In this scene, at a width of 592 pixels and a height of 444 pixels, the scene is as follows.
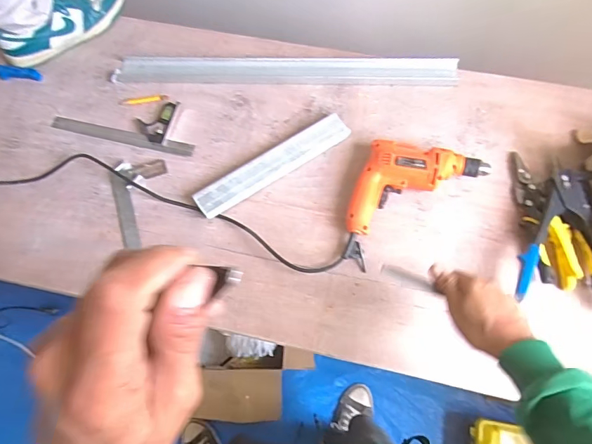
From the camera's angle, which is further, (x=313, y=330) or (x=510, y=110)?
(x=510, y=110)

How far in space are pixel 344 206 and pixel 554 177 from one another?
0.357 metres

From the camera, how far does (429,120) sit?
788mm

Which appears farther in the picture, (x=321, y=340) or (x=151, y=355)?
(x=321, y=340)

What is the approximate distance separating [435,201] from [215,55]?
54.4cm

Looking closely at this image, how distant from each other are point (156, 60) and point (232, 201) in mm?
352

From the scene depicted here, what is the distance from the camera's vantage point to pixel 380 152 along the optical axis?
0.712m

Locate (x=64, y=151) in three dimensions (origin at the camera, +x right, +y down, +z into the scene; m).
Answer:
(-0.444, -0.135, 0.778)

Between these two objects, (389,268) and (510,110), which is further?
(510,110)

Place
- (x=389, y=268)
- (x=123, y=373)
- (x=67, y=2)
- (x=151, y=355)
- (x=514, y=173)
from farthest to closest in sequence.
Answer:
1. (x=67, y=2)
2. (x=514, y=173)
3. (x=389, y=268)
4. (x=151, y=355)
5. (x=123, y=373)

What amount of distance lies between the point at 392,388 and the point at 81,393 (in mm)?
1272

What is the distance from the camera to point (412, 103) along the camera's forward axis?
0.794 metres

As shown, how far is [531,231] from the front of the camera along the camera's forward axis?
0.687 meters

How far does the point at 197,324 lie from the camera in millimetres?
190

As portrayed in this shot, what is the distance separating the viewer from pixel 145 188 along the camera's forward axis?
0.747 metres

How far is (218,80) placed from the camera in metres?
0.823

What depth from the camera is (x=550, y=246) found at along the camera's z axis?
69.2cm

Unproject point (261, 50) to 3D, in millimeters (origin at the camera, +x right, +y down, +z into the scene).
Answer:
(-73, -362, 858)

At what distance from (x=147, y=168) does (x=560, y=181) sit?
726mm

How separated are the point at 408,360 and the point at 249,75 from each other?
61.5cm

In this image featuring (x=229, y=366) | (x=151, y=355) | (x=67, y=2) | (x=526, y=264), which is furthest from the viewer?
(x=229, y=366)

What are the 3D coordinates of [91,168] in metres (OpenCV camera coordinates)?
(-0.379, -0.099, 0.750)

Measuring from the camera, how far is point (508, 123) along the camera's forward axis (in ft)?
2.553
